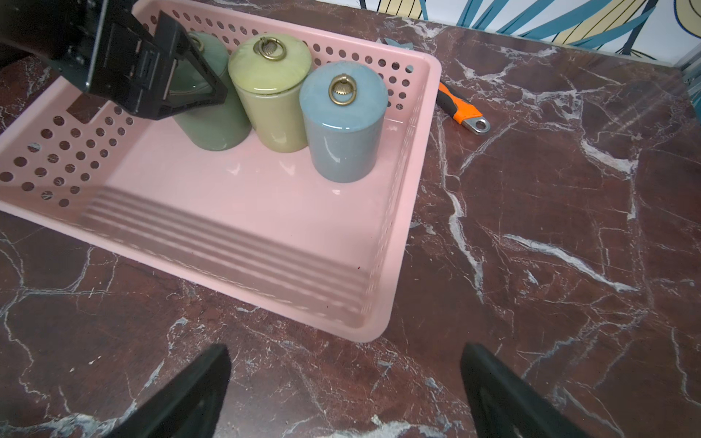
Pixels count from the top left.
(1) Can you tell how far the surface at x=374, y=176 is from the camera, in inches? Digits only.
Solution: 11.3
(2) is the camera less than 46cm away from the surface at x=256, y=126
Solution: Yes
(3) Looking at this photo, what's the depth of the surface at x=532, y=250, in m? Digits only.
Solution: 0.260
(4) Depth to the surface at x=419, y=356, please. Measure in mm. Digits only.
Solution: 221
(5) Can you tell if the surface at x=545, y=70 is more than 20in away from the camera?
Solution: No
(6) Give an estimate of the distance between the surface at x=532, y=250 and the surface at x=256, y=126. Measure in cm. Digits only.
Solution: 32.1
